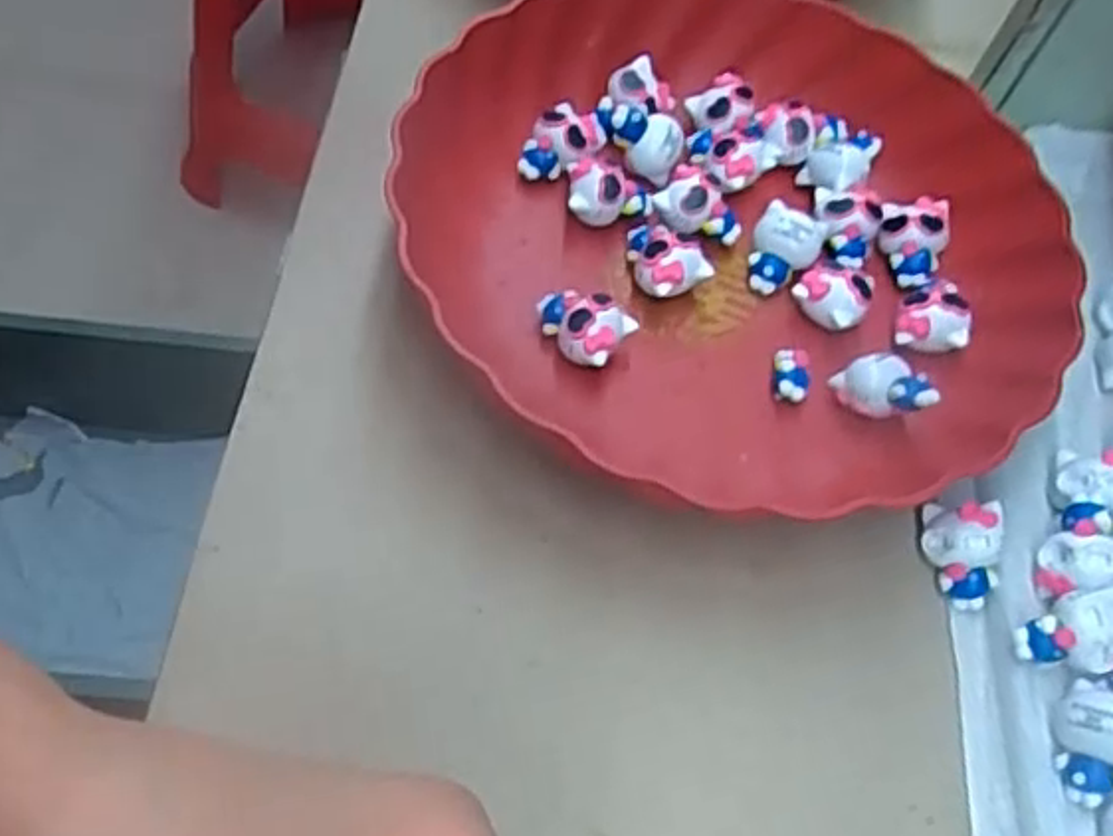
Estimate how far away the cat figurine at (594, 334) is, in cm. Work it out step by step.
Edges: (543, 297), (612, 358)
Real size ≈ 3.4 cm
Size in the image = √((612 − 543)² + (358 − 297)²) = 92 px
Focal length ≈ 1110 px
Depth = focal length × real size ÷ size in the image = 1110 × 3.4 ÷ 92 = 41.0 cm
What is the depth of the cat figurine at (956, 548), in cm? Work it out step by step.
Edges: (968, 500), (968, 610)
Real size ≈ 3.7 cm
Size in the image = 610 − 500 = 110 px
Depth = focal length × real size ÷ size in the image = 1110 × 3.7 ÷ 110 = 37.3 cm
